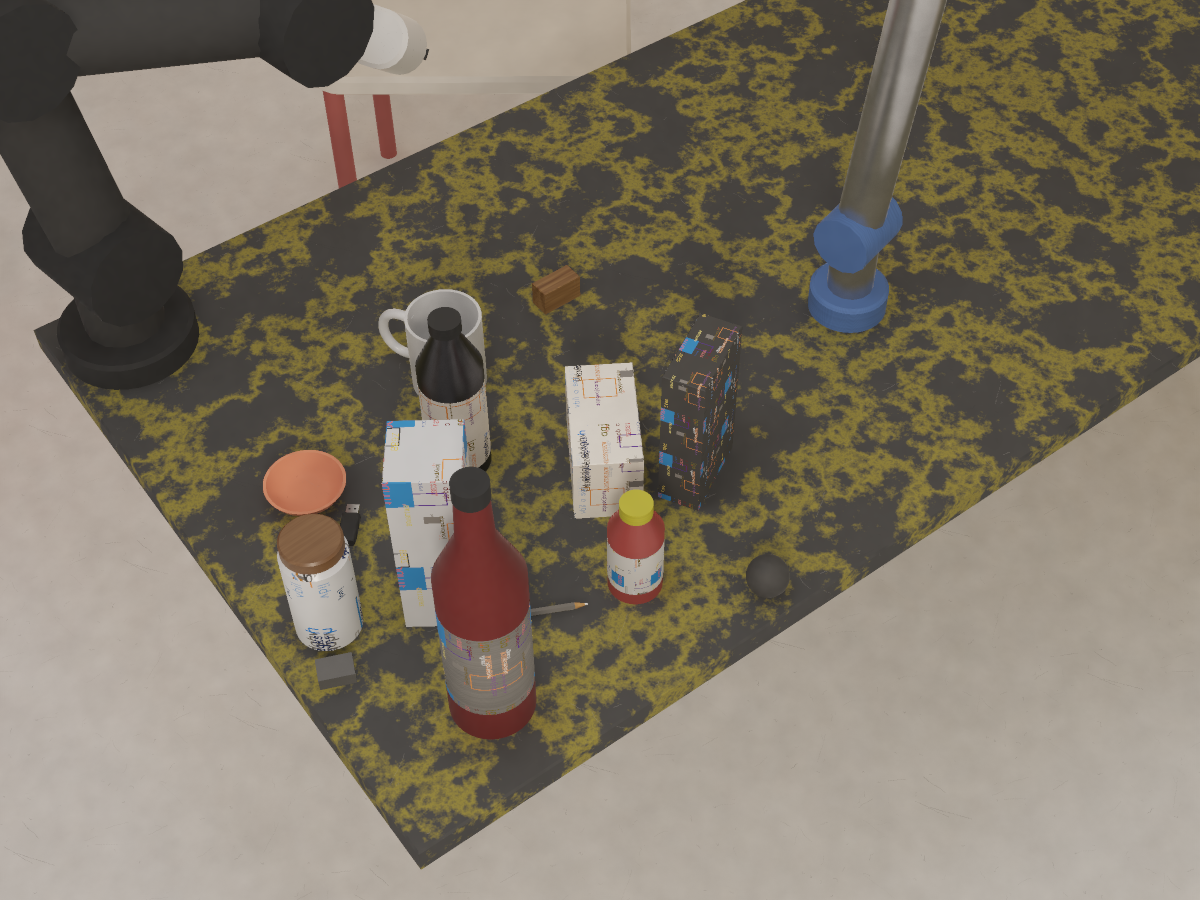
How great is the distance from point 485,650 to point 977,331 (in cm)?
69.5

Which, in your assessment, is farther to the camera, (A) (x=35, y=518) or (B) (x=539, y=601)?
(A) (x=35, y=518)

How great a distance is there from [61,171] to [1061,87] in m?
1.163

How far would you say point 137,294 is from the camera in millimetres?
1609

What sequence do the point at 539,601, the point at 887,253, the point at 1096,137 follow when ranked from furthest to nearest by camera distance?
the point at 1096,137
the point at 887,253
the point at 539,601

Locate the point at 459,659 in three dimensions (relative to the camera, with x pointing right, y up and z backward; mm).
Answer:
(-113, -168, -1331)

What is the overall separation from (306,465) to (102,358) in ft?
0.811

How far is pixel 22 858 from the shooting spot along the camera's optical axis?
6.596 feet

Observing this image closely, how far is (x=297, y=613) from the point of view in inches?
56.52

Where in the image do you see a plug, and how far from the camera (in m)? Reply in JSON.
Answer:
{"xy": [351, 523], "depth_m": 1.556}

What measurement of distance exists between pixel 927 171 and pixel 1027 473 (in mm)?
656

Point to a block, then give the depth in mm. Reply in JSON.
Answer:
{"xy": [335, 671], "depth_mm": 1446}

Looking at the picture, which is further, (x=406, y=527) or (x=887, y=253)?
(x=887, y=253)

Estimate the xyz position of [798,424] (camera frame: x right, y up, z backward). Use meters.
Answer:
(0.196, 0.025, -1.645)

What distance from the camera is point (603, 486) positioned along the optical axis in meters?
1.535

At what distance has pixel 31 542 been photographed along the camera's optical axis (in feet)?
7.610

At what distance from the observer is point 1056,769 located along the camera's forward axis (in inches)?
81.85

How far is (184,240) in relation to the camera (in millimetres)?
2717

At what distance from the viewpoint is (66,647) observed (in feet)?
7.239
